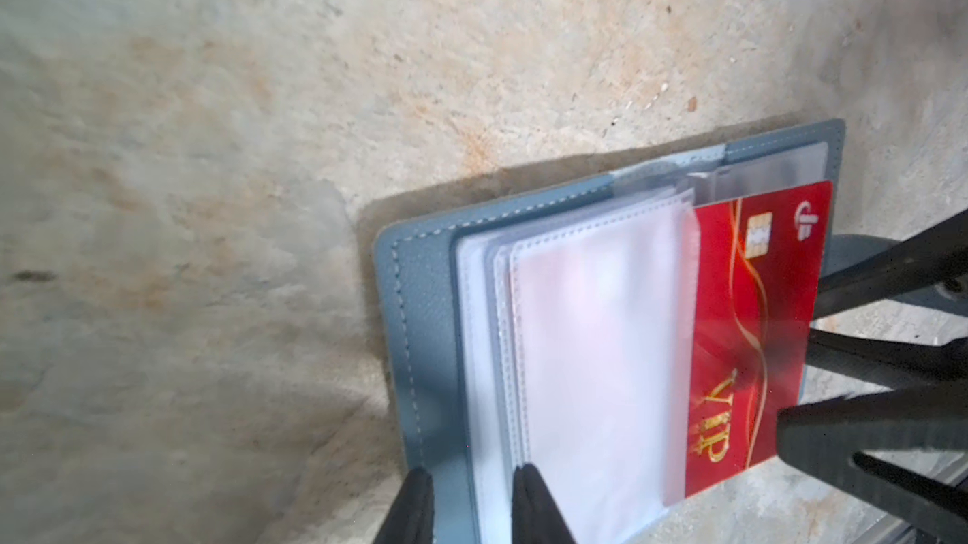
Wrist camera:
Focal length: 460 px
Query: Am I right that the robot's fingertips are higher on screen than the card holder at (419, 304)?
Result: No.
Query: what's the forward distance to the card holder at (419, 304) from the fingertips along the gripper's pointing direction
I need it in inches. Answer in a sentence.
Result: Ignoring sideways offset, the card holder at (419, 304) is ahead of the fingertips along the approach axis by 0.6 in.
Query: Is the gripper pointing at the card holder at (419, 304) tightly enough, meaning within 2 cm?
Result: no
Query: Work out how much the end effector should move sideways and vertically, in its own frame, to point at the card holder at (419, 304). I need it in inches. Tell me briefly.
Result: Move 0.4 in left and 1.3 in up.
